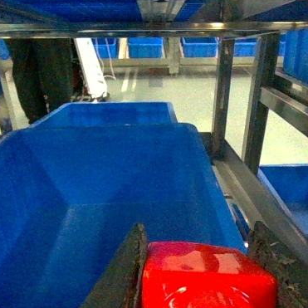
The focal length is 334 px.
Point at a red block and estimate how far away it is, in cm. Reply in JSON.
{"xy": [206, 300], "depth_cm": 7.0}
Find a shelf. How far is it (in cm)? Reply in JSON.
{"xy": [262, 100], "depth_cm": 94.5}
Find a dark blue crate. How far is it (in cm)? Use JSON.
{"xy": [46, 225], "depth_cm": 60.3}
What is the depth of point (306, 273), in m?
0.07
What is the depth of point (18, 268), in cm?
50.1
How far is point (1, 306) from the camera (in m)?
0.43
